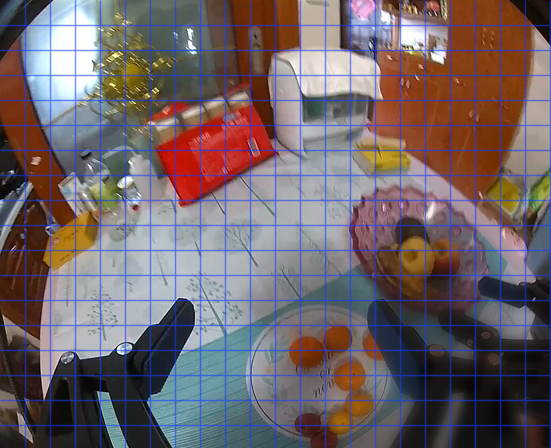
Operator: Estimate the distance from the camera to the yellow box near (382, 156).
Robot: The depth is 522 millimeters.
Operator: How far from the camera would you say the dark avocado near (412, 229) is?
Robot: I'd estimate 356 millimeters.
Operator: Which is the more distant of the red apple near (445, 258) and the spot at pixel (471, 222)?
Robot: Farther: the spot at pixel (471, 222)
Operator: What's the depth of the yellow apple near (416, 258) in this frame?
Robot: That's 306 millimeters.
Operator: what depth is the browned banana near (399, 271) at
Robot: I'd estimate 291 millimeters.
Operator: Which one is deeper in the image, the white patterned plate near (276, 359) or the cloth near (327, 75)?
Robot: The cloth, by depth.
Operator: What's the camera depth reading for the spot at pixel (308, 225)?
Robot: The camera is 450 millimeters from the spot at pixel (308, 225).
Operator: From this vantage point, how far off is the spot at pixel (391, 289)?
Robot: Maybe 293 millimeters.
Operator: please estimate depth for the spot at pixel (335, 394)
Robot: The depth is 235 millimeters.
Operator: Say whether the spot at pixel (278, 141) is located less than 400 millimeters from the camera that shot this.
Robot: No.
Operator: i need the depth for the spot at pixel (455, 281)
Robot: 298 millimeters or so.
